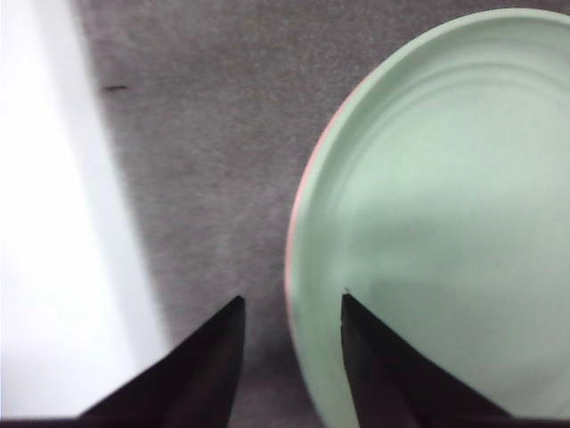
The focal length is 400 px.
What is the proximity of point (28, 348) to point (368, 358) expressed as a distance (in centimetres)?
15.0

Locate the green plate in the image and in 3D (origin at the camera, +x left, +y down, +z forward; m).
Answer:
[445, 223], at (-0.067, 0.005, 0.175)

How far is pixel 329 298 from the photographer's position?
0.520 ft

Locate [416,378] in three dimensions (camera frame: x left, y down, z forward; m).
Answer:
(-0.023, 0.031, 0.076)

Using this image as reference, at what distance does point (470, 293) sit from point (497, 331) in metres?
0.021

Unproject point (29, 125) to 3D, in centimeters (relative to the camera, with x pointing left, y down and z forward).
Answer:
(10.8, -3.6, 16.6)

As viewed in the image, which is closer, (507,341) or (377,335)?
(377,335)

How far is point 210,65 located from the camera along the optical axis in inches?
7.02

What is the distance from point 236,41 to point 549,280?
18.0cm

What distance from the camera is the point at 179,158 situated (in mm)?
177

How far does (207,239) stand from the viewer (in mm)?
179

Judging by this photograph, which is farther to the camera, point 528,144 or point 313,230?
point 528,144

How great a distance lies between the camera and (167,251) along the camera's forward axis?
17.6cm

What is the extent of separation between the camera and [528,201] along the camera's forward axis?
185mm

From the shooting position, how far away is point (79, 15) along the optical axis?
0.553ft

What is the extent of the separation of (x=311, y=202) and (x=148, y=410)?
0.309 feet

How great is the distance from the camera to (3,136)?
0.164 m
